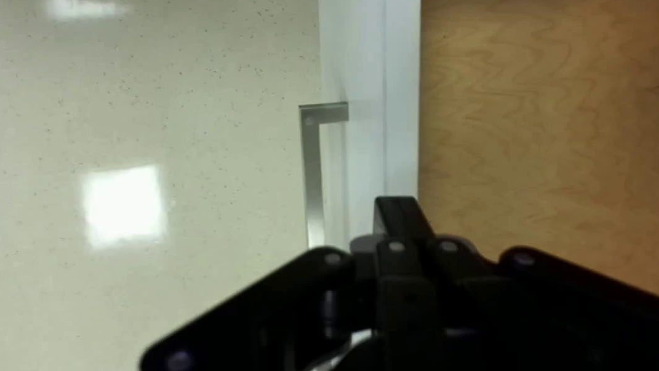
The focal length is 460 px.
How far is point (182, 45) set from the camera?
35.72 inches

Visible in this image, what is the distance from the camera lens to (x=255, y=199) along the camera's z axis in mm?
1044

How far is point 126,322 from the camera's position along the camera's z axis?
106.8cm

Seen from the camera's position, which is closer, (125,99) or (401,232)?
(401,232)

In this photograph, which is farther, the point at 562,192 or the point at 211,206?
the point at 211,206

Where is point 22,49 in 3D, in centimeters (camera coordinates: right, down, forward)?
(-58.9, -26.1, 85.0)

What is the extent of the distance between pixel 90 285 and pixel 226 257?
0.307 m

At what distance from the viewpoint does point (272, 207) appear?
106.0 cm

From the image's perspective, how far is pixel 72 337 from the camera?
1.050 metres

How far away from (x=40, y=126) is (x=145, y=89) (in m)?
0.221

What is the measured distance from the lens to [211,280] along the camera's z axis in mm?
1085

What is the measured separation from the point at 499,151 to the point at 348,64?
0.603 ft

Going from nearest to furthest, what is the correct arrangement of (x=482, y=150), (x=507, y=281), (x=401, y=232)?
1. (x=507, y=281)
2. (x=401, y=232)
3. (x=482, y=150)

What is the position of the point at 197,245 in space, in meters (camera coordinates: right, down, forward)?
(-0.306, 0.140, 1.050)

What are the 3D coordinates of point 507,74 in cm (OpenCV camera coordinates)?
(14.7, -9.3, 38.6)

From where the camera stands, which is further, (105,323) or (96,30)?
(105,323)

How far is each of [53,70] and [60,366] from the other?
690 mm

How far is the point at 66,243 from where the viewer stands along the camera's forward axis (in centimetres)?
98.0

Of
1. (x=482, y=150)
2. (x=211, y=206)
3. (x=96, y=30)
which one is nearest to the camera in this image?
(x=482, y=150)

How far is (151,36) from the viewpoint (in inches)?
35.04

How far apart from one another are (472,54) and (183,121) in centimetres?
72.0

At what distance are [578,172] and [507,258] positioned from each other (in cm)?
35.8

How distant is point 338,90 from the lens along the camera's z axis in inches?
12.73
